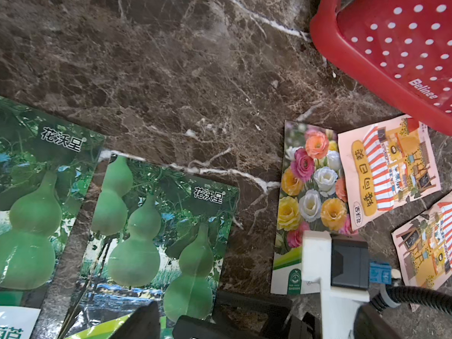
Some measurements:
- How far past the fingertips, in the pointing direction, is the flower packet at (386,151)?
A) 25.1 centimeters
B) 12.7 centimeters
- A
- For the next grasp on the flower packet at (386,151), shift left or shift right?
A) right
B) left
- A
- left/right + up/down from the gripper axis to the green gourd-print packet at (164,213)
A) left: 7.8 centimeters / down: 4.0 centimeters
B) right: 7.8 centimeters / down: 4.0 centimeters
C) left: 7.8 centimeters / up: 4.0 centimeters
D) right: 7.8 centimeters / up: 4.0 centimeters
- A
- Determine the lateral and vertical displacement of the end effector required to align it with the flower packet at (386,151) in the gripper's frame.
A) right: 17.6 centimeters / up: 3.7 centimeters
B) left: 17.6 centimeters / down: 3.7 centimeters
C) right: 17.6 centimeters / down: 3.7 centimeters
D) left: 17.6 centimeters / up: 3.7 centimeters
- C
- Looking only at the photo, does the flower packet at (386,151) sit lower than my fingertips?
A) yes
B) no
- B
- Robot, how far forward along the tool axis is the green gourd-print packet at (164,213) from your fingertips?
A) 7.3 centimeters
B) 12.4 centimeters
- B
